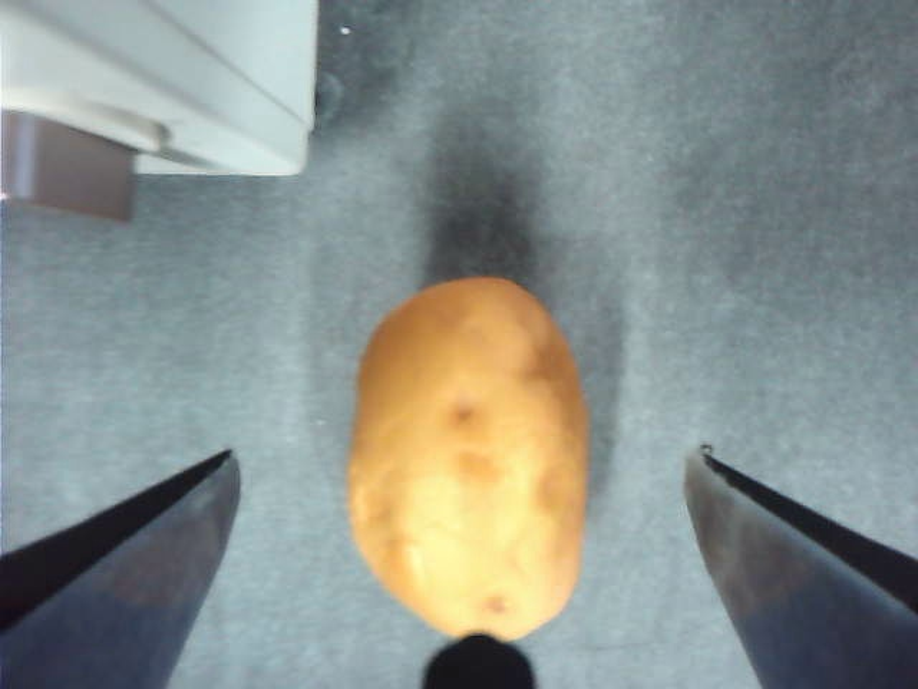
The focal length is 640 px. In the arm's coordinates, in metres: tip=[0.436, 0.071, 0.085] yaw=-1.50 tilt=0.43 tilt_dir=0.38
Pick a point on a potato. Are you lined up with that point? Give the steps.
Potato: pixel (472, 452)
Going straight down, the gripper lands at: (478, 457)
Offset right in the picture ≈ -0.001 m
Offset up in the picture ≈ 0.001 m
Picture right, in the arm's axes = (cos(yaw), sin(yaw)) = (cos(-1.50), sin(-1.50)) = (0.071, -0.997)
Picture up, in the arm's axes = (-sin(yaw), cos(yaw)) = (0.997, 0.071)
Move = offset right × picture right + offset up × picture up = -0.001 × (0.071, -0.997) + 0.001 × (0.997, 0.071) = (0.001, 0.001) m
Goal = tip + move = (0.436, 0.071) + (0.001, 0.001) = (0.437, 0.072) m
Distance to move = √(0.001² + 0.001²) = 0.001 m
Lined up (within 0.02 m)? 0.001 < 0.02, so yes
